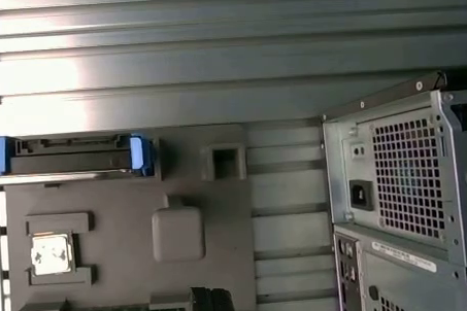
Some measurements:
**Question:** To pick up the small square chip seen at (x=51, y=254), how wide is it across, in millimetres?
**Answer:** 35 millimetres

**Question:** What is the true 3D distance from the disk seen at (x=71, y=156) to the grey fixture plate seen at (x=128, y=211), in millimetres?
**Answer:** 156 millimetres

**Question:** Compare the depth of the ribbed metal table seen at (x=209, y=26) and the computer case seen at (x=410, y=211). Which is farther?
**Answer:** the ribbed metal table

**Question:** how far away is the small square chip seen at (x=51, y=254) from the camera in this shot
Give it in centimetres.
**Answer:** 35 centimetres

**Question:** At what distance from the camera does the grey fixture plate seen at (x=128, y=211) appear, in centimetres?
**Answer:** 36 centimetres

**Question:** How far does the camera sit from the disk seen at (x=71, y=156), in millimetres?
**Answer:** 218 millimetres

